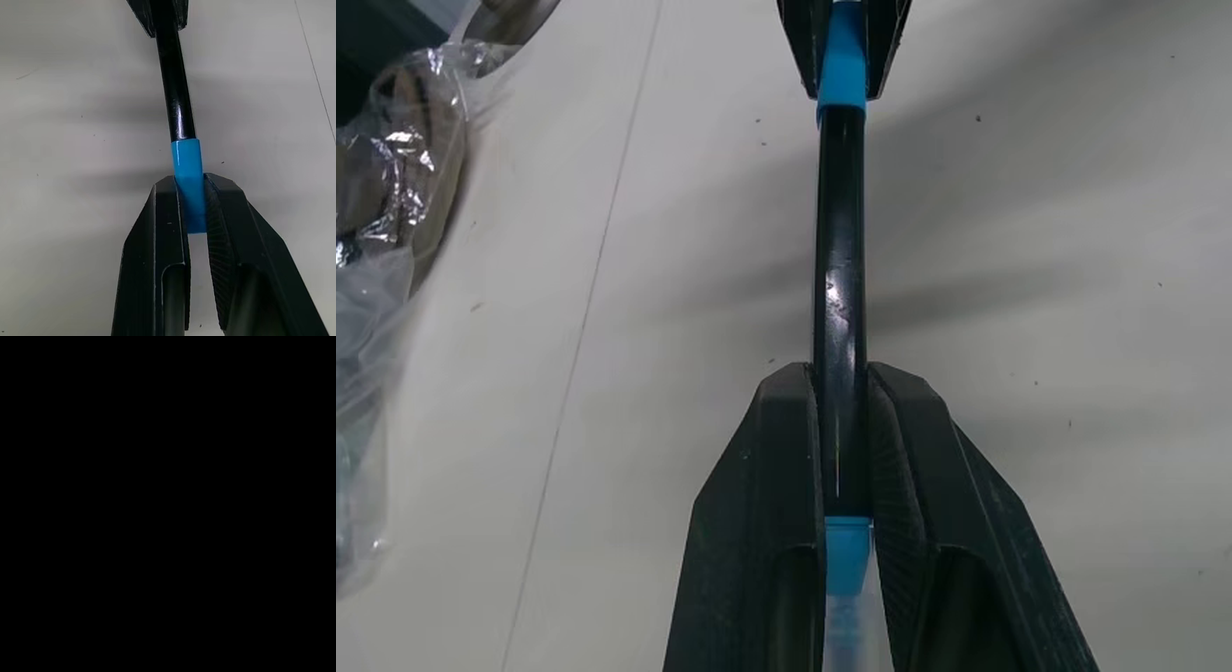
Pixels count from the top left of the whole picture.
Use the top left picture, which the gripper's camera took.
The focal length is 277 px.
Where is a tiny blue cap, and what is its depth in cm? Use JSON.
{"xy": [185, 164], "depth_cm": 9.4}
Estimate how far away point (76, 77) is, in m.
0.177
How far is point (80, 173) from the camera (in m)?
0.164
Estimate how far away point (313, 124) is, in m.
0.227
